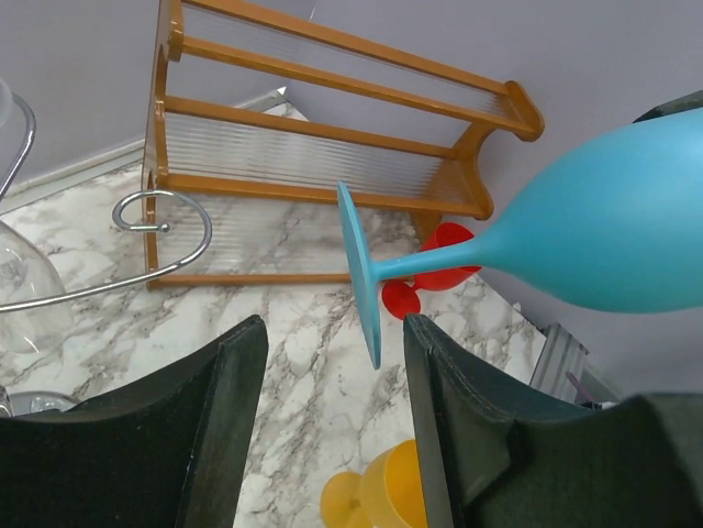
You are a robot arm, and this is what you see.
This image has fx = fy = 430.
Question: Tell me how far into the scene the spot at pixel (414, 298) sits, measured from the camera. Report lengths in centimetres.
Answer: 73.5

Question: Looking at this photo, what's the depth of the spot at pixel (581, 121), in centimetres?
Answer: 66.1

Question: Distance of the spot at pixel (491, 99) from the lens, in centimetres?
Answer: 64.3

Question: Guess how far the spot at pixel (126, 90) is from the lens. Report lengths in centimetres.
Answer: 58.6

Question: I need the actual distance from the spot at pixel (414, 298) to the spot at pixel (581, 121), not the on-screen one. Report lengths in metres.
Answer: 0.381

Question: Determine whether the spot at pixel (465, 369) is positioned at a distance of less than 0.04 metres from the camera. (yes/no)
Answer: No.

